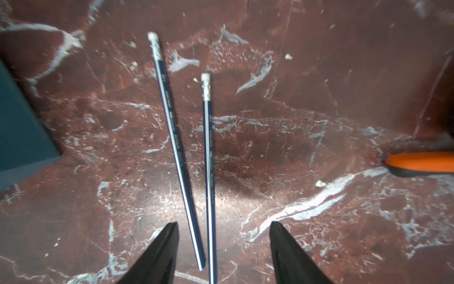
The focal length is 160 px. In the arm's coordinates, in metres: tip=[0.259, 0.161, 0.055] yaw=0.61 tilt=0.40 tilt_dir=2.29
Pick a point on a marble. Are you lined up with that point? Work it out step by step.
Marble: pixel (331, 81)
Where the gripper would land: (226, 197)
Offset right in the picture ≈ 0.082 m
Offset up in the picture ≈ 0.091 m
Picture right, in the arm's axes = (cos(yaw), sin(yaw)) = (cos(0.61), sin(0.61)) = (0.820, 0.573)
Picture up, in the arm's axes = (-sin(yaw), cos(yaw)) = (-0.573, 0.820)
Move = offset right × picture right + offset up × picture up = 0.082 × (0.820, 0.573) + 0.091 × (-0.573, 0.820) = (0.015, 0.122) m
Target = tip + move = (0.259, 0.161) + (0.015, 0.122) = (0.274, 0.283) m
Length of the move = √(0.015² + 0.122²) = 0.123 m
Lined up (within 0.02 m)? 0.123 ≥ 0.02, so no
